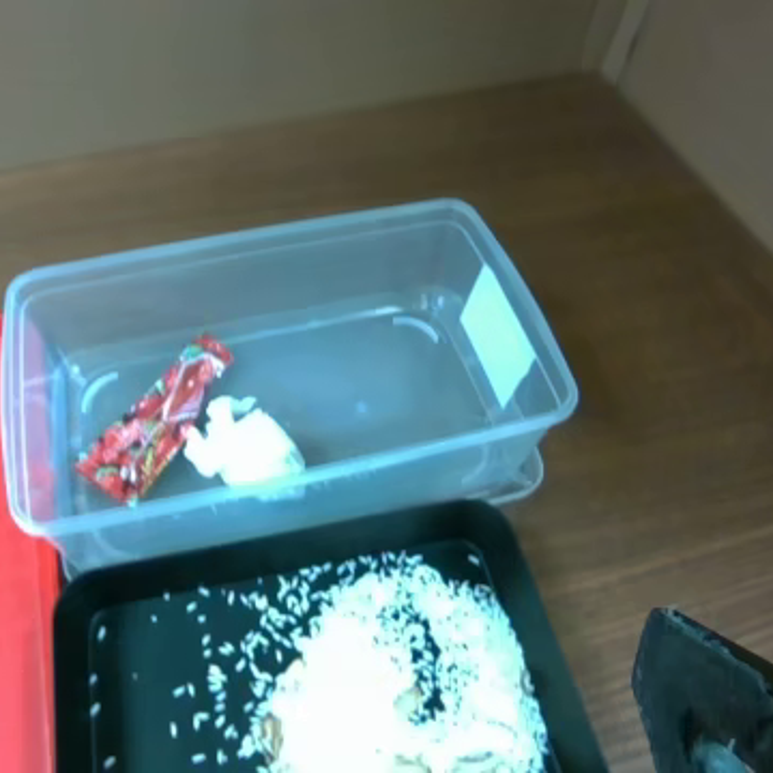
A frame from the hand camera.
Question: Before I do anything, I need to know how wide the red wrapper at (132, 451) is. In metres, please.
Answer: Best guess: 0.04 metres.

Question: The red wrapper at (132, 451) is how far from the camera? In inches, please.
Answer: Its depth is about 18 inches.

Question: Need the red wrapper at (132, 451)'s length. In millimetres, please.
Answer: Approximately 129 millimetres.

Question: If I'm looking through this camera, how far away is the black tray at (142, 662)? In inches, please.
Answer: Roughly 16 inches from the viewpoint.

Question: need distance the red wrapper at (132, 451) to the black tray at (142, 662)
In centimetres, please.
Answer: Roughly 13 centimetres.

